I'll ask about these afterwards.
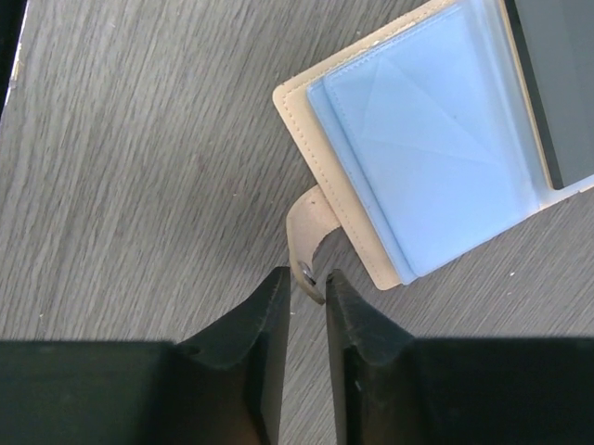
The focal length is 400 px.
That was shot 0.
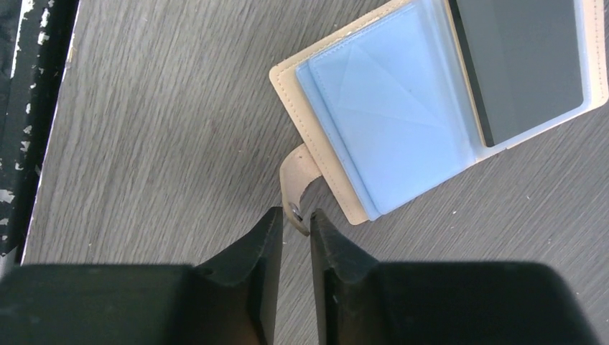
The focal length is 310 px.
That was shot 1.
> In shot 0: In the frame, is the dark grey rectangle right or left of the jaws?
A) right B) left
A) right
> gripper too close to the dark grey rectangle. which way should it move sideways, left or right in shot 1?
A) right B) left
B) left
